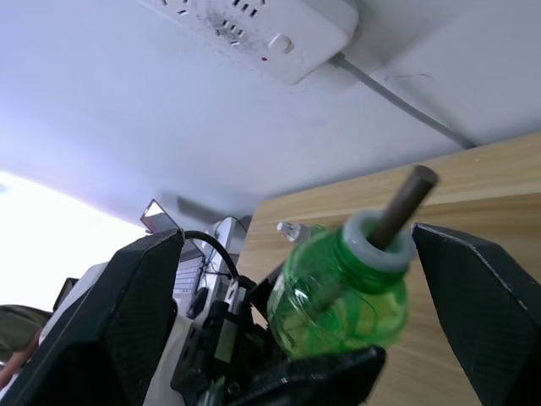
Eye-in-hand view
The real-world distance between the bare dark wick at (x=405, y=206) and pixel (x=253, y=19) is approximately 200 mm.
In this image, the depth of the bare dark wick at (x=405, y=206) is roughly 83 mm.
When pixel (x=253, y=19) and pixel (x=203, y=315) are compared by camera distance, the farther is pixel (x=253, y=19).
The estimated distance from pixel (x=236, y=321) to pixel (x=203, y=315) is 16 mm.
